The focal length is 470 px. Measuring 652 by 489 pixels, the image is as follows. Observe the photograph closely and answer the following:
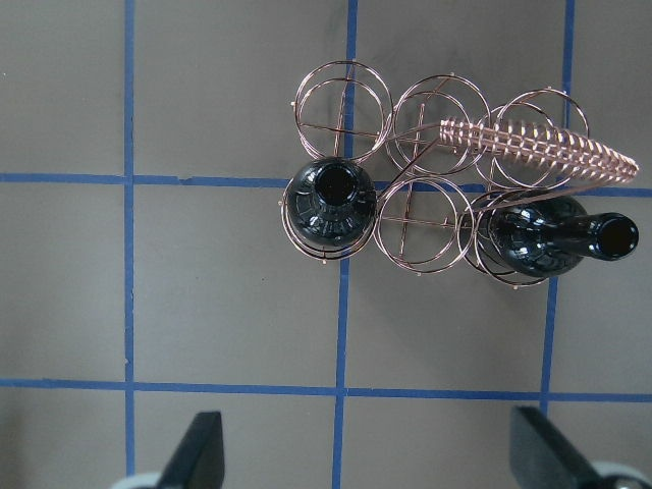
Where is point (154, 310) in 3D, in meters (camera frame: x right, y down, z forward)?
(-0.203, 0.078, 0.538)

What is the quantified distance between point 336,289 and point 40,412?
37.7 centimetres

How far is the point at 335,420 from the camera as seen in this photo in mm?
550

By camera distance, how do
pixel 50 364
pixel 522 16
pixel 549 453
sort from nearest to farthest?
1. pixel 549 453
2. pixel 522 16
3. pixel 50 364

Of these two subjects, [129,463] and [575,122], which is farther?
[129,463]

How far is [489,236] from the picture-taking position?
1.329 feet

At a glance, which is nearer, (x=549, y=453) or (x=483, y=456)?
(x=549, y=453)

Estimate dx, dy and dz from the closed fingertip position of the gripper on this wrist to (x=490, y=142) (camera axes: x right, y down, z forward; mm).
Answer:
(60, -104, 50)

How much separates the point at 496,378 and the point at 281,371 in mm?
249

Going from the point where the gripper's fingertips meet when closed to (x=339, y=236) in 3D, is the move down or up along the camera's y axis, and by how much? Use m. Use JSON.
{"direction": "up", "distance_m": 0.064}

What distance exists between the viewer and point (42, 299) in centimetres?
53.7

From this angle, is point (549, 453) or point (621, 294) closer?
point (549, 453)

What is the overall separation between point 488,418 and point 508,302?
0.14 metres

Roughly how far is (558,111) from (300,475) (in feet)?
1.67

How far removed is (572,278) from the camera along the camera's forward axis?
534mm

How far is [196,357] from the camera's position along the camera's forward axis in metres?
0.54

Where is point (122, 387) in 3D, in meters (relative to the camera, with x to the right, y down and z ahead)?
(-0.243, 0.170, 0.546)

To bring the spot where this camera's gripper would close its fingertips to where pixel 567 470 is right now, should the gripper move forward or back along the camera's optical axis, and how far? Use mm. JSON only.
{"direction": "back", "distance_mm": 49}

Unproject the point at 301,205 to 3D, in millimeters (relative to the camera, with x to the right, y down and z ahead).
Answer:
(-24, -28, 362)

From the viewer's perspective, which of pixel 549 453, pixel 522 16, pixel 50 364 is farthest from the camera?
pixel 50 364

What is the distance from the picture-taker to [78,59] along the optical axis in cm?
51.3

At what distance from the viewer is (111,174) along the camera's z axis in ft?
1.72

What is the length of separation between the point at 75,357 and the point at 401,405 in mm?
382

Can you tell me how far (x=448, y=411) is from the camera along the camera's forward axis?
548mm

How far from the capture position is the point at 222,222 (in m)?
0.53

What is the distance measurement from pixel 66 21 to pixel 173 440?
1.594 feet

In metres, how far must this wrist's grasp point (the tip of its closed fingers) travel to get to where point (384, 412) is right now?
0.42
